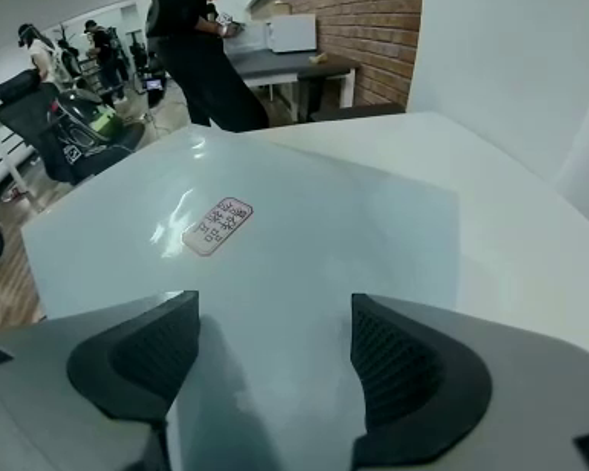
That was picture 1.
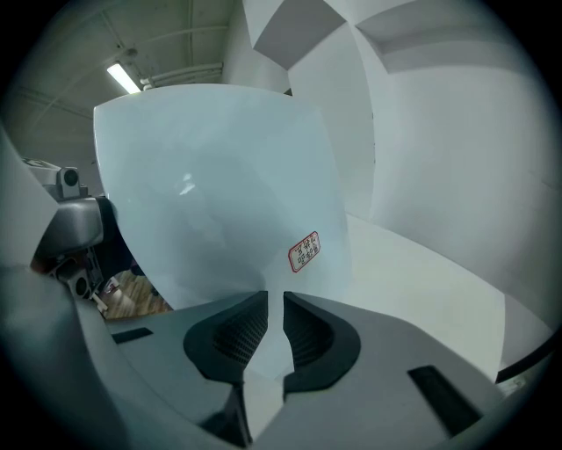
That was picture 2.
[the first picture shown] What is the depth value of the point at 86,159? 87.9 centimetres
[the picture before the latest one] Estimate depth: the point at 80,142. 82.1 centimetres
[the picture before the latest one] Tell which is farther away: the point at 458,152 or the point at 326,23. The point at 326,23
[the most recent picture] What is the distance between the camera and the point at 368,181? 38.8 centimetres
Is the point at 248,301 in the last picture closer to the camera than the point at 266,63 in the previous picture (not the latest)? Yes
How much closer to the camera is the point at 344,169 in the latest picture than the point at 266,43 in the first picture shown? 92.1 centimetres
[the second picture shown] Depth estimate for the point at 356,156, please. 39.3 centimetres
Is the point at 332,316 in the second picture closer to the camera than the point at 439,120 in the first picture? Yes
